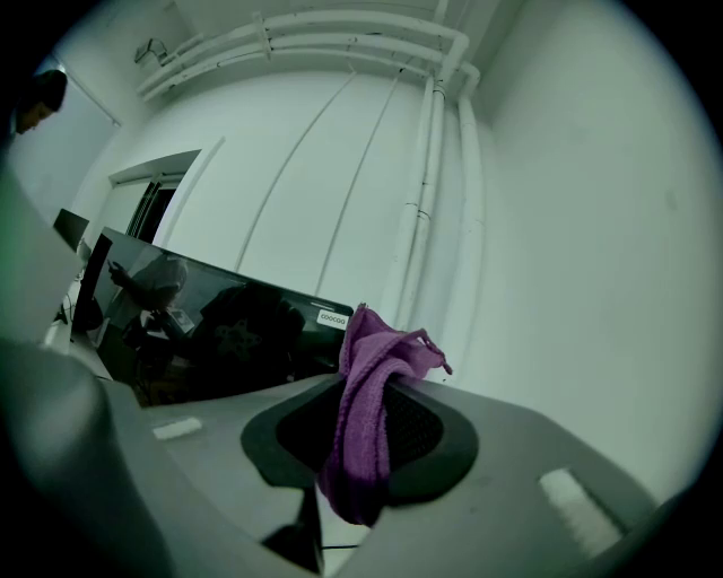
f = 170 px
**Question:** please estimate depth for the monitor located at (214, 329)
(A) 80 millimeters (B) 117 millimeters
**Answer:** (B) 117 millimeters

**Question:** please estimate depth for point (406, 203)
(A) 344 millimeters (B) 243 millimeters (C) 689 millimeters (D) 487 millimeters
**Answer:** (D) 487 millimeters

**Question:** please estimate depth for point (346, 396)
(A) 157 millimeters (B) 88 millimeters
**Answer:** (B) 88 millimeters

**Question:** please estimate depth for point (316, 224)
(A) 921 millimeters (B) 563 millimeters
**Answer:** (B) 563 millimeters

**Question:** please estimate depth for point (356, 159)
(A) 610 millimeters (B) 208 millimeters (C) 356 millimeters
**Answer:** (A) 610 millimeters

**Question:** please estimate depth for point (434, 138)
(A) 231 millimeters (B) 365 millimeters (C) 912 millimeters (D) 577 millimeters
**Answer:** (D) 577 millimeters

**Question:** Determine whether point (393, 219) is positioned farther from the camera than point (420, 246).
(A) Yes (B) No
**Answer:** (A) Yes

**Question:** Please give distance of the monitor located at (214, 329) from point (393, 219).
(A) 594 millimeters (B) 163 millimeters (C) 86 millimeters (D) 312 millimeters
**Answer:** (A) 594 millimeters

